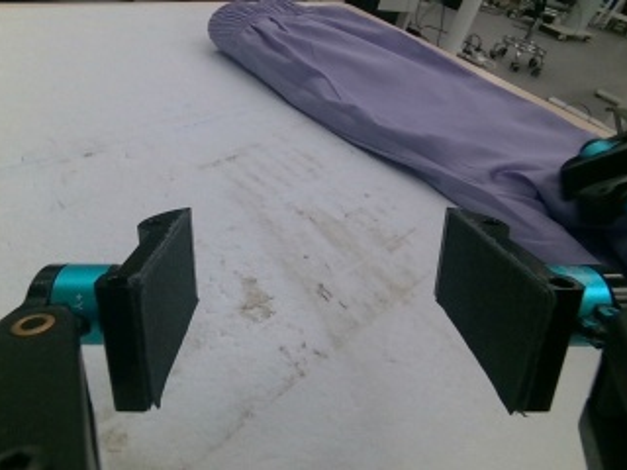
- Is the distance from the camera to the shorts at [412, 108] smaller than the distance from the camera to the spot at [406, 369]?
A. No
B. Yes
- A
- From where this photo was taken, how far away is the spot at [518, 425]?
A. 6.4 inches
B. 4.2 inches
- A
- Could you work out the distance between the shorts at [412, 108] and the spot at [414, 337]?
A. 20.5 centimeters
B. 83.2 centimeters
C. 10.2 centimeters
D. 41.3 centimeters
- A
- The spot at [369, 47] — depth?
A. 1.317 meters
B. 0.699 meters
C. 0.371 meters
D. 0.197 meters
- C
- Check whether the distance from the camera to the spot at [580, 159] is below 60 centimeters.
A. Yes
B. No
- A
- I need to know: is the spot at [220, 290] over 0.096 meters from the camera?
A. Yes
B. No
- A
